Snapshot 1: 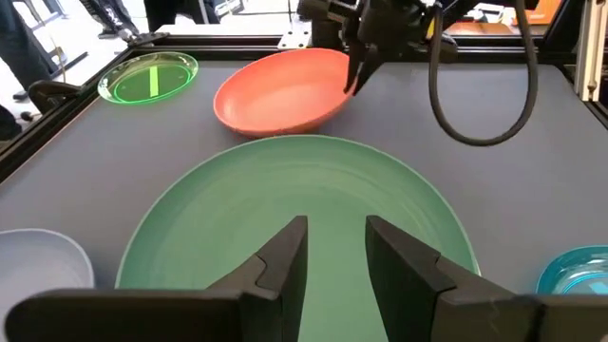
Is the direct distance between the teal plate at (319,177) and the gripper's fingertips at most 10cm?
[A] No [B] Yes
A

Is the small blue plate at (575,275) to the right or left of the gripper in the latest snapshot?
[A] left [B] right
B

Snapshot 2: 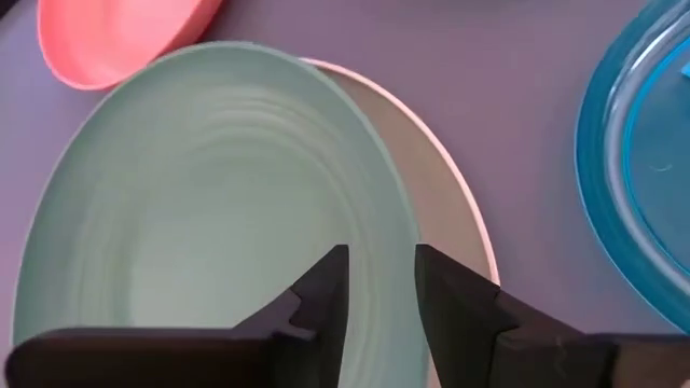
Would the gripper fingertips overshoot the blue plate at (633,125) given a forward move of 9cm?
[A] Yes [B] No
A

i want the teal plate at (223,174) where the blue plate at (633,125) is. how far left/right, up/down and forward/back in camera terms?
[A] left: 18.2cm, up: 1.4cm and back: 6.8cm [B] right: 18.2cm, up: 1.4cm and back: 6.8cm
B

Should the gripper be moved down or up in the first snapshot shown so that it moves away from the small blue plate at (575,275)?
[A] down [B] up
B

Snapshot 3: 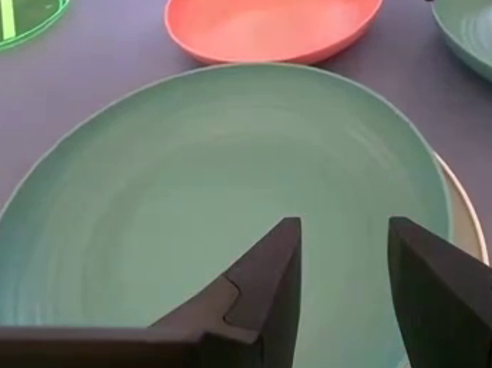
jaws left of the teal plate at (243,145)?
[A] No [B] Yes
A

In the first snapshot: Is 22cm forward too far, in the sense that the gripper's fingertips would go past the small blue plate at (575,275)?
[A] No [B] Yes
B

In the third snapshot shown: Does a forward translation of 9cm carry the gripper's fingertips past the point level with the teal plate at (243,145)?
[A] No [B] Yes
A

